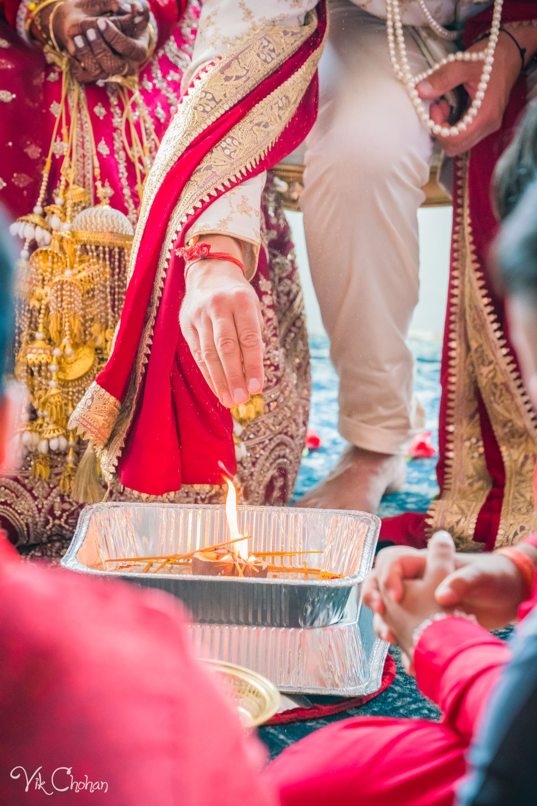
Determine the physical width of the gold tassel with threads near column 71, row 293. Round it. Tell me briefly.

Around 12 cm, I'd say.

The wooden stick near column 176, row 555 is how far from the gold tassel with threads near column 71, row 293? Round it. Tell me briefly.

Roughly 36 cm in a straight line.

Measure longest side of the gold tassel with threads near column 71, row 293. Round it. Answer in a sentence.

I'd say 49 cm.

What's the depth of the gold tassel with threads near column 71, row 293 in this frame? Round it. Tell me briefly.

Looks like 143 cm.

